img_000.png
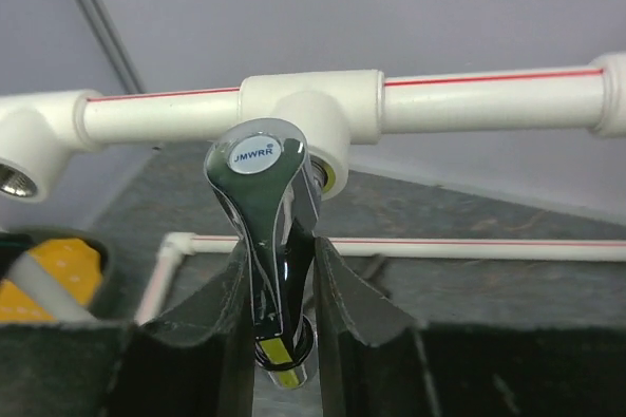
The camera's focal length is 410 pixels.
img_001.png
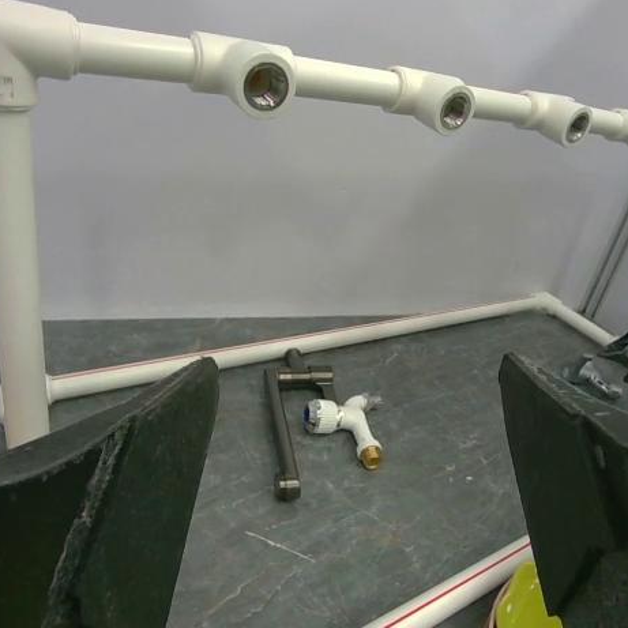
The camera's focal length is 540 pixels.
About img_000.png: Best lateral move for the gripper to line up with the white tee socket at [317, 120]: right.
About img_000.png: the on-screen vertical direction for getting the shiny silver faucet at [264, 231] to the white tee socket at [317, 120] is up
